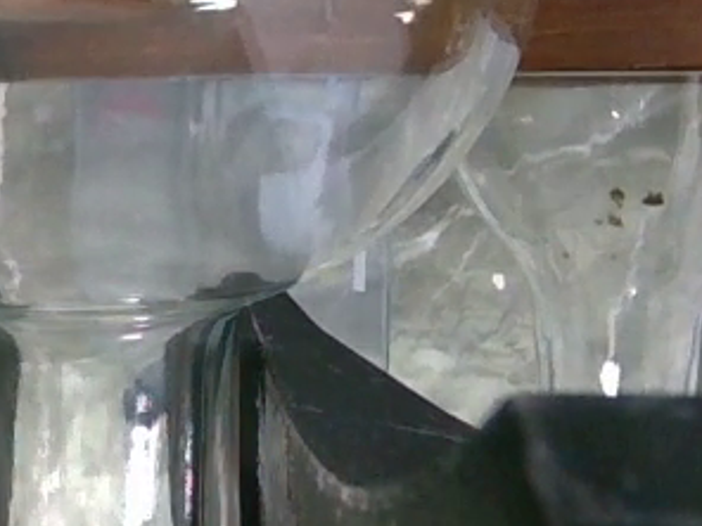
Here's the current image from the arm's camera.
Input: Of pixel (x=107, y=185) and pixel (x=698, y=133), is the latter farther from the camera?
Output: yes
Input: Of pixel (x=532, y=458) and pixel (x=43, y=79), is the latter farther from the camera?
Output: yes
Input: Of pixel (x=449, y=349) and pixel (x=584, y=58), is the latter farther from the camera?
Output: no
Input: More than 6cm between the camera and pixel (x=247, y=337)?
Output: yes
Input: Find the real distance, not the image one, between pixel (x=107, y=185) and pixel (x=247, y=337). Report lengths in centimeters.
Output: 2.4cm
